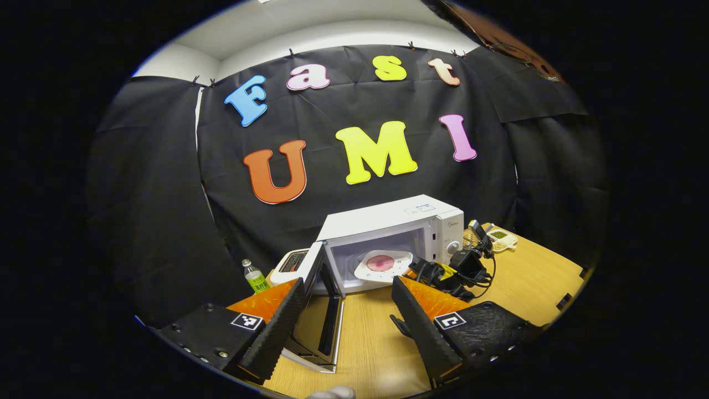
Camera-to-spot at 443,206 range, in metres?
0.459 m.

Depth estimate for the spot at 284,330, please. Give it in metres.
0.076 m.

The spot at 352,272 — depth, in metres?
0.541 m.

